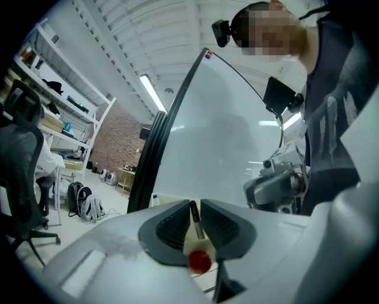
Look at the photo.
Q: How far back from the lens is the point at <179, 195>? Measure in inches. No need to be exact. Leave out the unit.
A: 7
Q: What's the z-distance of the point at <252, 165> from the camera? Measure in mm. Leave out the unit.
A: 334
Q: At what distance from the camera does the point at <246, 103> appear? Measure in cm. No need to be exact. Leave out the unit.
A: 39
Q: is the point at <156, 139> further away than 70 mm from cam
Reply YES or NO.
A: YES.
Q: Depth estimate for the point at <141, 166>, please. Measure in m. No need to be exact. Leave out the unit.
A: 0.15
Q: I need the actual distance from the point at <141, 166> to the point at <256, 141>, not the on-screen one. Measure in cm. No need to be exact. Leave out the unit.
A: 47
